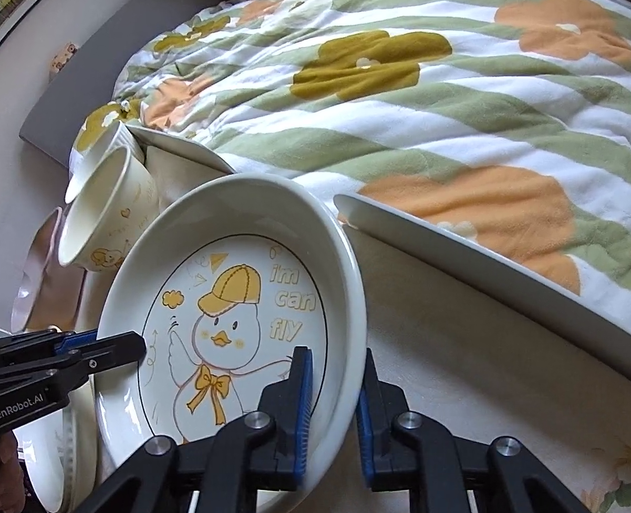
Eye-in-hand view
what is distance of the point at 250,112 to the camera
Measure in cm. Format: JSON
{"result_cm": 57.6}
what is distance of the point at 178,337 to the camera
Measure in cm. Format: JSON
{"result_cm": 15.7}
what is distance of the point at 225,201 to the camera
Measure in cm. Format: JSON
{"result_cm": 15.8}
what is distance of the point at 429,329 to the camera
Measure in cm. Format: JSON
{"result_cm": 11.7}
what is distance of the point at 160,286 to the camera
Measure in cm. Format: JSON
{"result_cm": 17.4}
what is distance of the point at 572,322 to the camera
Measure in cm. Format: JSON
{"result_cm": 7.8}
